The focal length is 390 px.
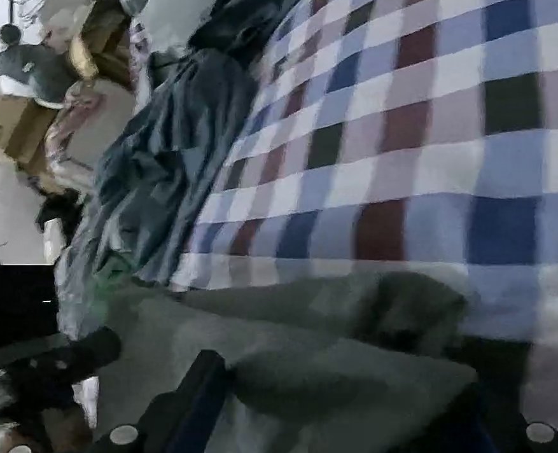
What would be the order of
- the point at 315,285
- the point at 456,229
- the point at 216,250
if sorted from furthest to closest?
the point at 216,250
the point at 315,285
the point at 456,229

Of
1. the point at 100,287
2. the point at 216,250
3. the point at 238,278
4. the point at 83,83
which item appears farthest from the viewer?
the point at 83,83

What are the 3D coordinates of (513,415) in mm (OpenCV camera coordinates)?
(54, 44, 71)

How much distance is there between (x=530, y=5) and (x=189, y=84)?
292 mm

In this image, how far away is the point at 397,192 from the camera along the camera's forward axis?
0.475 feet

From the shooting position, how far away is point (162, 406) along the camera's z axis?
0.090 m

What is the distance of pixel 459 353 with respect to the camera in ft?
0.343

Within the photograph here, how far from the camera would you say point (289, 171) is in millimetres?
215

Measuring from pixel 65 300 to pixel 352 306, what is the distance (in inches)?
20.68

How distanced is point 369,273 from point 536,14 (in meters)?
0.125

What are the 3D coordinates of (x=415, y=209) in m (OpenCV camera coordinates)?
(0.049, -0.007, 0.135)

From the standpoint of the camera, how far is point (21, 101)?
1528 millimetres

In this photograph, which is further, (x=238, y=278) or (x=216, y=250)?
(x=216, y=250)

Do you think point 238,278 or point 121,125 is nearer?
point 238,278

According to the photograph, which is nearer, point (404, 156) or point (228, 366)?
point (228, 366)

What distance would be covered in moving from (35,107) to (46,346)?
1.758 m

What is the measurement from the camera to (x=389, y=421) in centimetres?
8.5

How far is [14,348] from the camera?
0.761 ft

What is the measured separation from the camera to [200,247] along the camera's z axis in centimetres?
28.0

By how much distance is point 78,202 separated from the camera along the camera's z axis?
1796 millimetres

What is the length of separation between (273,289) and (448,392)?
8.8cm

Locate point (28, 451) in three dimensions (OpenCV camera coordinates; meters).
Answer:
(-0.062, 0.051, 0.068)

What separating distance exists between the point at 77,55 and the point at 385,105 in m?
1.629
